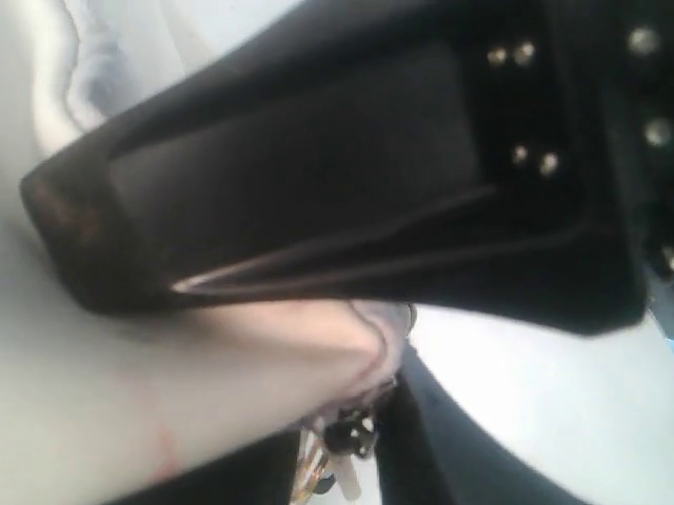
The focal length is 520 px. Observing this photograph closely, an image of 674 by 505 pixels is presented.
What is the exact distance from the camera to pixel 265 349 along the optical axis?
0.106m

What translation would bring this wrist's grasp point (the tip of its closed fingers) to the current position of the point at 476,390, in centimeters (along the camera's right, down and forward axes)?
(8.5, 6.8, 20.1)

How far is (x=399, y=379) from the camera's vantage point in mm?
96

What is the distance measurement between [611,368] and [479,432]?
1.300 ft

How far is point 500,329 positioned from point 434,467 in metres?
0.304

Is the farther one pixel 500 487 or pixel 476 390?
pixel 476 390

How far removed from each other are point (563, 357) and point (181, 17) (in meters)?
0.352

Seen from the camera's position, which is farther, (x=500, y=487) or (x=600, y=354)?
(x=600, y=354)

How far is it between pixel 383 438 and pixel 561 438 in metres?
0.294

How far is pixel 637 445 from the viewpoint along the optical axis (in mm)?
390

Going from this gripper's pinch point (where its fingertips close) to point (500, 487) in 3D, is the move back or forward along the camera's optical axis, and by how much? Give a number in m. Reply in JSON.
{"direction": "back", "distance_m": 0.056}

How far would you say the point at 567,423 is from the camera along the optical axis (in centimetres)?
35.5

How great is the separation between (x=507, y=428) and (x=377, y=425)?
0.253m

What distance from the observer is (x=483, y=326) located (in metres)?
0.349

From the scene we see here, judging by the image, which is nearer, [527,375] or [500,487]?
[500,487]

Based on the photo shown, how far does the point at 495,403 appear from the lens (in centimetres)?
32.4

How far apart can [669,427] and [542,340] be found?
0.152 metres

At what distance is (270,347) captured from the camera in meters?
0.106

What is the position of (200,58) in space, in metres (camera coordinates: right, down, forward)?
(-0.084, -0.106, 0.324)

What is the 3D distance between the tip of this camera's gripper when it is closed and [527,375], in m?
0.274

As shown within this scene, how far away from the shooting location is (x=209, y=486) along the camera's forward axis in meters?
0.062

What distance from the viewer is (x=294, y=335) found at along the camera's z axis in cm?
10.6

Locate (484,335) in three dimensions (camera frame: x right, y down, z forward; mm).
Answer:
(99, 71, 346)

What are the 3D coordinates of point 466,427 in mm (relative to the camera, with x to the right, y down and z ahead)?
(20, 30, 80)
